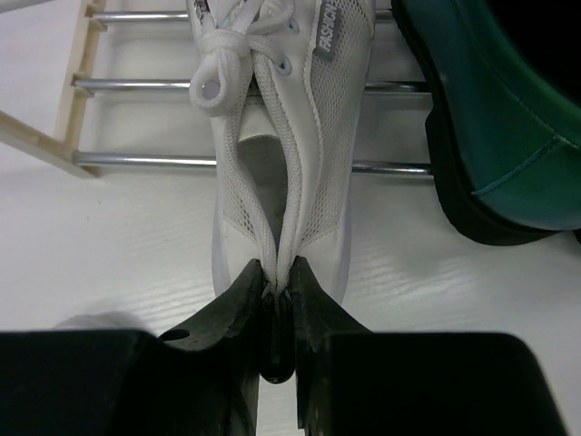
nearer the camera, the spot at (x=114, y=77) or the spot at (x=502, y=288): spot at (x=502, y=288)
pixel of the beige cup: Not visible.
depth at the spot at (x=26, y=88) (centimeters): 30
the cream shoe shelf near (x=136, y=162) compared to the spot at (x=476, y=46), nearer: spot at (x=476, y=46)
